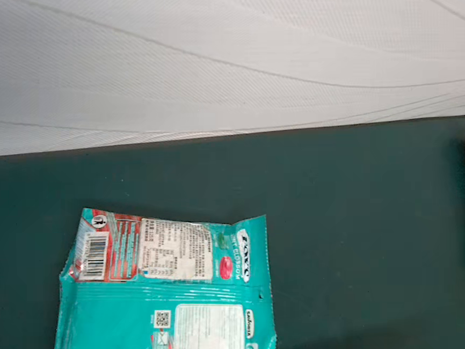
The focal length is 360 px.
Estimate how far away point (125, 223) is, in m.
0.291
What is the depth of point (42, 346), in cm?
26.7
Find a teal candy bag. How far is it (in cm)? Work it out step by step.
Pixel: (165, 322)
Endpoints: (60, 307), (270, 288)
Span in the image = √((270 - 60)² + (307 - 288)²) = 211 px
Real span ≈ 16.0 cm
Depth = focal length · real span / span in the image = 360 · 16.0 / 211 = 27.3 cm
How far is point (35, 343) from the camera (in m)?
0.266
